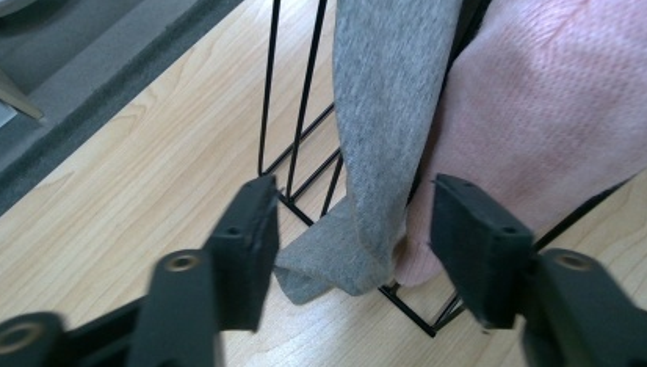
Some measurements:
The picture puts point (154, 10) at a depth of 121.7 cm.
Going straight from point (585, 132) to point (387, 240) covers 5.6 cm.
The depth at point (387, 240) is 8.8 cm.
